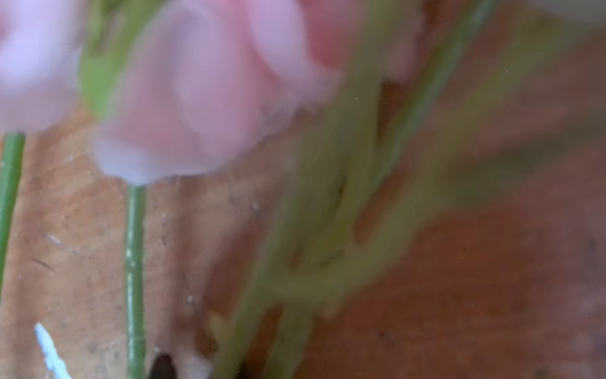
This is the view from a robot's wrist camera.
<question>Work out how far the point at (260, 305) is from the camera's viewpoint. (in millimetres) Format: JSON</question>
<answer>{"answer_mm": 97}</answer>
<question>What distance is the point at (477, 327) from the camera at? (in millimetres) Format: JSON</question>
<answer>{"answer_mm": 92}</answer>
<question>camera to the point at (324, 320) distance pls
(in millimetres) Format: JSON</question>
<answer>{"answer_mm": 98}</answer>
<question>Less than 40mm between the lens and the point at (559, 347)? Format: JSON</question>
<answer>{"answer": false}</answer>
